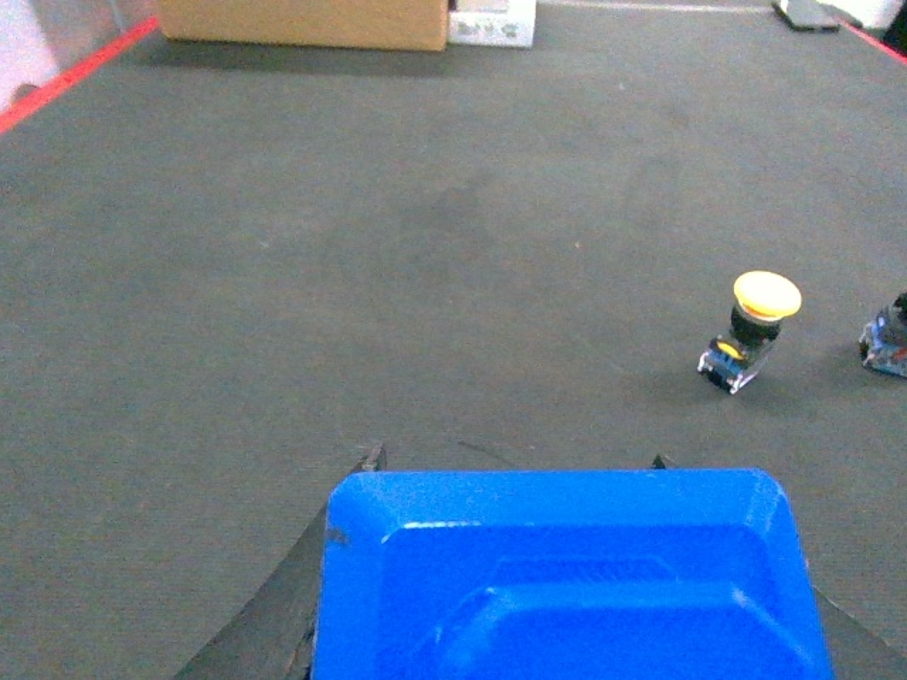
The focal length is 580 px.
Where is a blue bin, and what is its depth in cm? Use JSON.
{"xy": [566, 580], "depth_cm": 6.1}
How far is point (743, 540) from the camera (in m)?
0.061
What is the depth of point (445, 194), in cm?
59.3
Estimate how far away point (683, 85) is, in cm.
84.8
